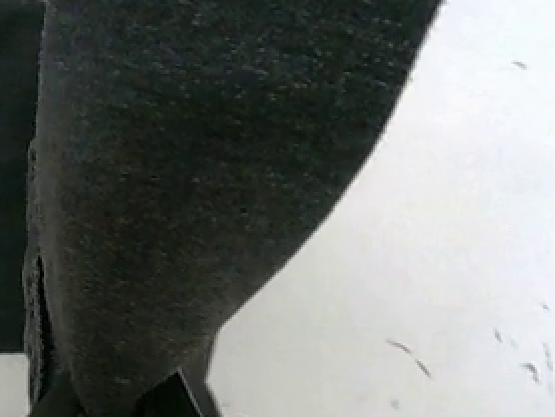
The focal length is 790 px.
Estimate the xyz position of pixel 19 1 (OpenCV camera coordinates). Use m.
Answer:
(-0.115, -0.092, 0.343)

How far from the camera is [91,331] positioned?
9.8cm

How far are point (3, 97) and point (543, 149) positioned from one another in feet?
0.927

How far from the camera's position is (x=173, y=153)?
0.276ft

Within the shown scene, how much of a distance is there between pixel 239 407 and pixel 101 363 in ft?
1.128

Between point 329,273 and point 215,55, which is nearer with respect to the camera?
point 215,55

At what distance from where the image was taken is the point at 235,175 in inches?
3.39

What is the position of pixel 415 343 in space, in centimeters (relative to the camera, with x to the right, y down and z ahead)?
(7.7, 7.7, 45.4)

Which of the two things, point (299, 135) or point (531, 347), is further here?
point (531, 347)

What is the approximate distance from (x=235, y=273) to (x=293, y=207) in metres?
0.011

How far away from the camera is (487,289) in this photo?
0.459m

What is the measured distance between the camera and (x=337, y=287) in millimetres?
432

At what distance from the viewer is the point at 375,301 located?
17.33 inches

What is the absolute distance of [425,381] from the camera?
18.23 inches

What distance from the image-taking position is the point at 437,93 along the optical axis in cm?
42.0

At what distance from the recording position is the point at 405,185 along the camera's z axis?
42.8 cm

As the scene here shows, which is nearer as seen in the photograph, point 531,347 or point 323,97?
point 323,97

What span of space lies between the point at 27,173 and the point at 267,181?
294 millimetres

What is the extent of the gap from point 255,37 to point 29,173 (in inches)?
11.77

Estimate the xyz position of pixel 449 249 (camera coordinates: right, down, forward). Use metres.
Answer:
(0.092, 0.023, 0.445)

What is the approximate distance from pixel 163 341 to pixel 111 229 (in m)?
0.019
